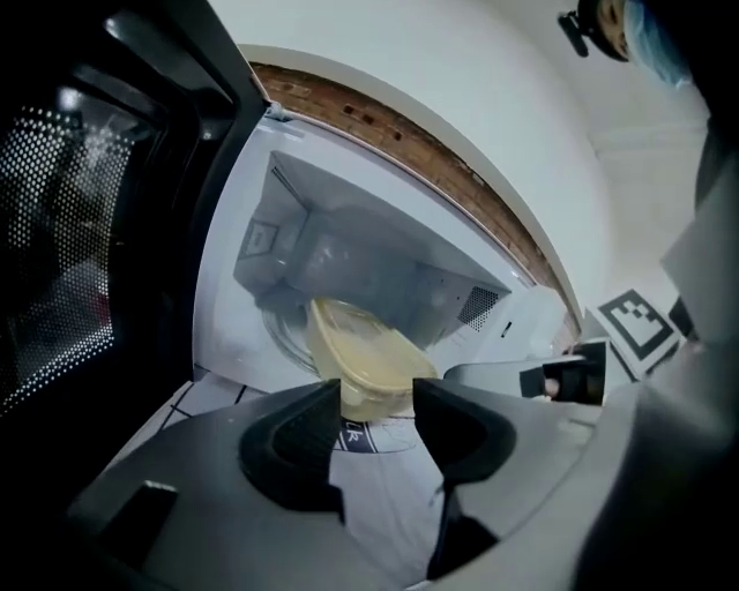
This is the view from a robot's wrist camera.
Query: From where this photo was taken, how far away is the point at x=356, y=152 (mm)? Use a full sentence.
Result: From the lens, the point at x=356, y=152 is about 105 millimetres away.
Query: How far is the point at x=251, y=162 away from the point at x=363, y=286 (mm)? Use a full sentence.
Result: The distance of the point at x=251, y=162 from the point at x=363, y=286 is about 340 millimetres.
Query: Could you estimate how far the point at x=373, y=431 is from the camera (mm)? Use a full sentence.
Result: Seen from the camera, the point at x=373, y=431 lies at a depth of 180 millimetres.
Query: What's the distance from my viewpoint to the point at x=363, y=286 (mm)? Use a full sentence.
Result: Relative to the camera, the point at x=363, y=286 sits at a depth of 414 millimetres.
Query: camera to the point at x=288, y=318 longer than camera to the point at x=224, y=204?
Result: Yes
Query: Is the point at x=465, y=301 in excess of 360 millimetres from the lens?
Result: No
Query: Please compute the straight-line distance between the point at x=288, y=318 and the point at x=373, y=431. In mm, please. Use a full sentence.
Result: The distance of the point at x=288, y=318 from the point at x=373, y=431 is about 186 millimetres.
